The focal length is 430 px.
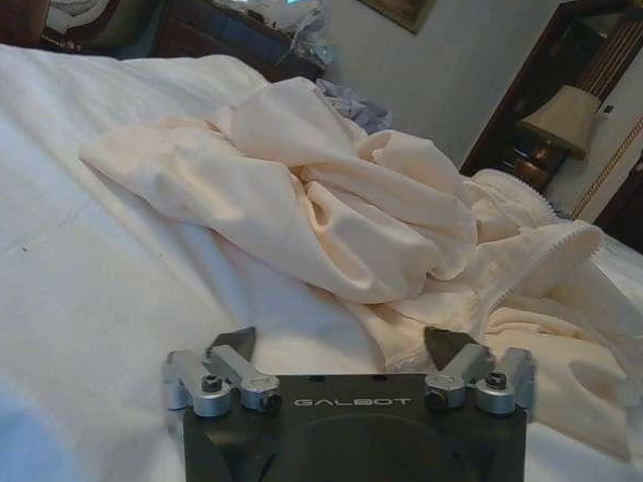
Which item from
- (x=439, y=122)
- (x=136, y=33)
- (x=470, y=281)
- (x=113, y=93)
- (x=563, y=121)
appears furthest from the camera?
(x=439, y=122)

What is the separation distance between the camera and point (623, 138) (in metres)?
2.399

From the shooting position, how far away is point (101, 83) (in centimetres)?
38.4

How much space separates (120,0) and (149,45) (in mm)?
713

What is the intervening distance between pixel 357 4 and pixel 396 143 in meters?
3.538

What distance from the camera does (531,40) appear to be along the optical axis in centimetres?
359.7

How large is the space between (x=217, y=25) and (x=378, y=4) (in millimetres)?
1328

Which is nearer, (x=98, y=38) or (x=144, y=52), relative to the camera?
(x=98, y=38)

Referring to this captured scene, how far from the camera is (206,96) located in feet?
2.035

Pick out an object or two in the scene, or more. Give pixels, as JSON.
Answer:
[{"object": "clothes", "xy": [337, 203]}]

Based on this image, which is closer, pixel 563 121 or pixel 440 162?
pixel 440 162

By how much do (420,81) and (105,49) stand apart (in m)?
2.452

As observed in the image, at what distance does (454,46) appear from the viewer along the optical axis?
3.555 m

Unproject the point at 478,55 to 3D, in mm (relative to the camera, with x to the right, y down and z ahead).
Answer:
(1333, -1576, 3600)

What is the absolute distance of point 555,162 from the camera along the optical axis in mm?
2688

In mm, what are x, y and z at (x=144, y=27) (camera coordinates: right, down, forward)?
(-1333, -1605, 3153)

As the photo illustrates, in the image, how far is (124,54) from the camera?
3189 mm

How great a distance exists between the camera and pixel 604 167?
2.437 metres
